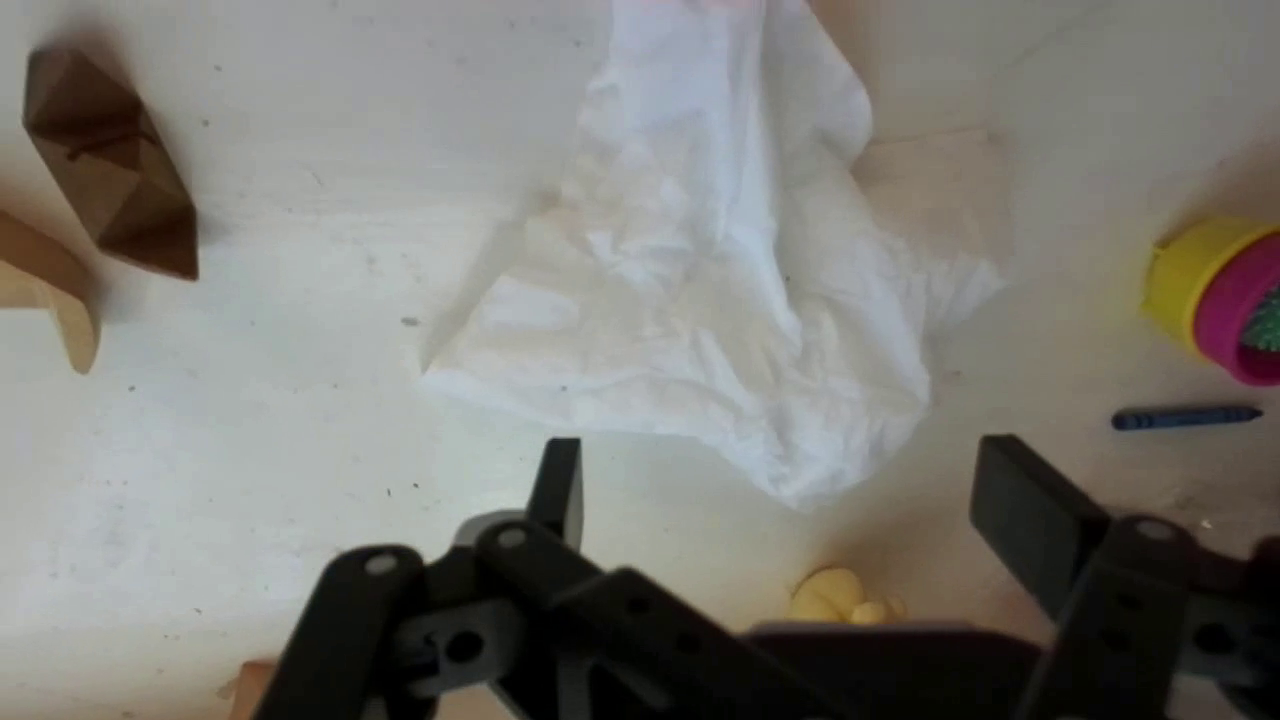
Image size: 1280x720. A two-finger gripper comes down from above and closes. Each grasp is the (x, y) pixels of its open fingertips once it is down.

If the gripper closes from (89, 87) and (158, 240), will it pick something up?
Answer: No

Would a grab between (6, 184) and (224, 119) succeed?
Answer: Yes

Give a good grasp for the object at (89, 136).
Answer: [[45, 185], [204, 150]]

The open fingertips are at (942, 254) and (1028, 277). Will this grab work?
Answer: Yes

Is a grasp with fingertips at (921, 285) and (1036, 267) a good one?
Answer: Yes

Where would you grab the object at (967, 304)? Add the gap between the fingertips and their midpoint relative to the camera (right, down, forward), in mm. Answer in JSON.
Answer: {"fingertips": [[937, 271], [1001, 305]], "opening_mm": 37, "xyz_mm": [130, -30, 294]}

